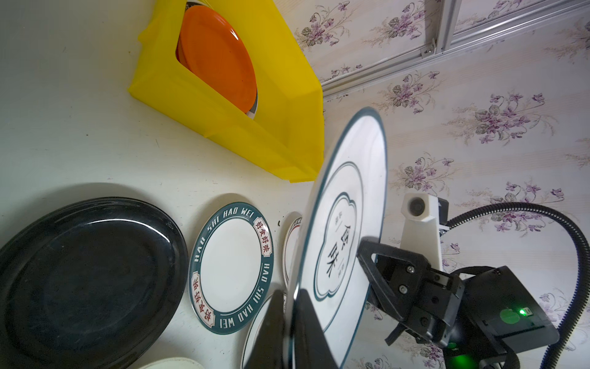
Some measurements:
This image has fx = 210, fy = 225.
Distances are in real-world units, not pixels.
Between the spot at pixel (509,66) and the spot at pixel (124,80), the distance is 80.1 cm.
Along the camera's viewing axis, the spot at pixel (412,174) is 61.4 cm out.
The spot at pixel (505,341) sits 22.3 cm from the camera.
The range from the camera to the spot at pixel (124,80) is 23.4 cm.
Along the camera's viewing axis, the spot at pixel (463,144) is 55.7 cm out.
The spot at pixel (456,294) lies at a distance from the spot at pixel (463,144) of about 50.6 cm.
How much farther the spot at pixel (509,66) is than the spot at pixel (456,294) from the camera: 31.2 cm.
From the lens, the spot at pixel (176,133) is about 28.0 cm away.
